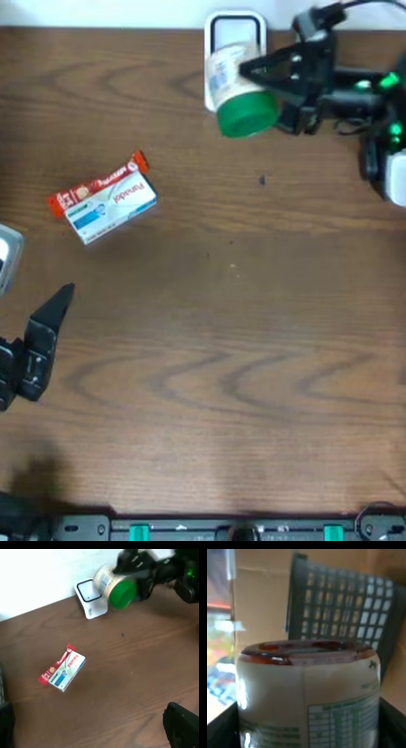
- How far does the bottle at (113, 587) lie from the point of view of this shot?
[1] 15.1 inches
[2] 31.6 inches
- [1] 15.1 inches
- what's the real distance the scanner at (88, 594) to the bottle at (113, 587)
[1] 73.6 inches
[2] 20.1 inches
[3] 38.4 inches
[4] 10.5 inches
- [4] 10.5 inches
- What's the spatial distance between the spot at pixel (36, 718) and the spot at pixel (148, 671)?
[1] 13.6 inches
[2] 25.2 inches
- [1] 13.6 inches
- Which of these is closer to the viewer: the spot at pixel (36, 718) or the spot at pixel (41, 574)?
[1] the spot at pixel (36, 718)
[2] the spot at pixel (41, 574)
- [1] the spot at pixel (36, 718)
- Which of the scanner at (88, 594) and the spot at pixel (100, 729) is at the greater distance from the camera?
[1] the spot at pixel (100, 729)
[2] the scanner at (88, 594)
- [2] the scanner at (88, 594)
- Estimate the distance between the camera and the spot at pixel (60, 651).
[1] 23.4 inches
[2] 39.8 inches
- [1] 23.4 inches
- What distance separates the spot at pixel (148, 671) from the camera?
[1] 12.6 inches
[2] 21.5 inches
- [2] 21.5 inches
